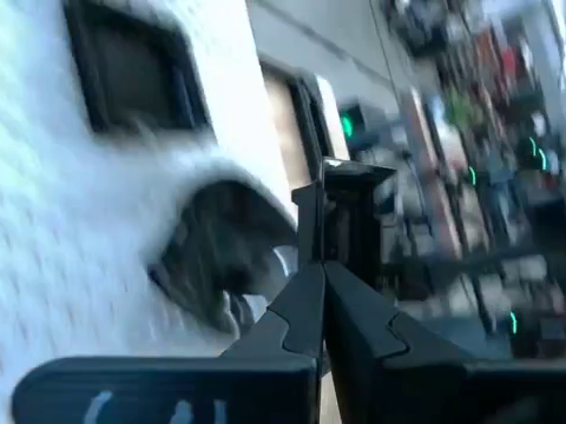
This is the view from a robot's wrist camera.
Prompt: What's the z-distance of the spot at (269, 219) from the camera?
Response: 225 mm

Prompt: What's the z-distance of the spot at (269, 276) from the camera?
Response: 215 mm

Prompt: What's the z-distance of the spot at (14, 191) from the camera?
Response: 138 mm

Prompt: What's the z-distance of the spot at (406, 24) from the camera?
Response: 4694 mm

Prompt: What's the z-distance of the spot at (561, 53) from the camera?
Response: 3537 mm

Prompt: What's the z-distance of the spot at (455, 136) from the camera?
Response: 1823 mm

